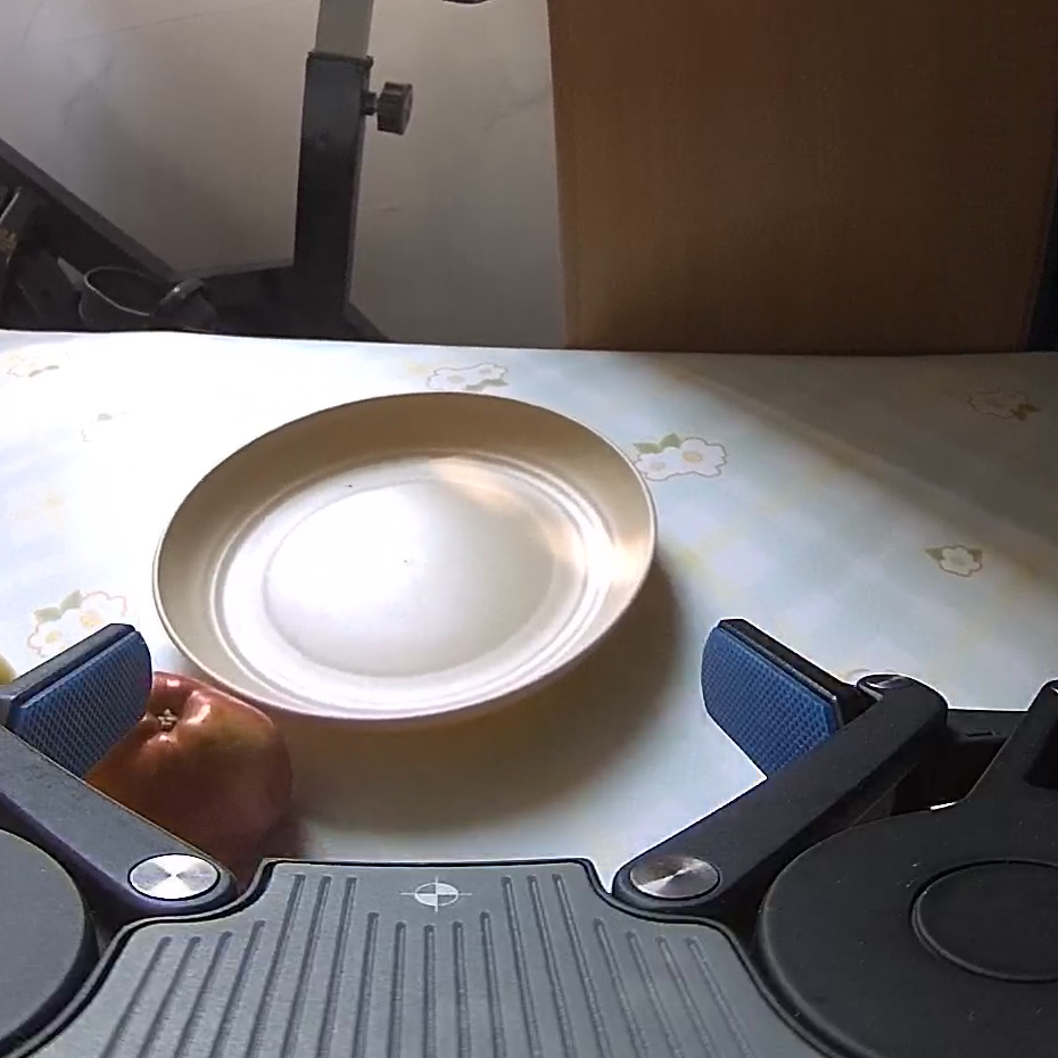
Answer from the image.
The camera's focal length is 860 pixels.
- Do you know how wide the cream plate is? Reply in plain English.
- From the image, the width of the cream plate is estimated at 0.192 m.
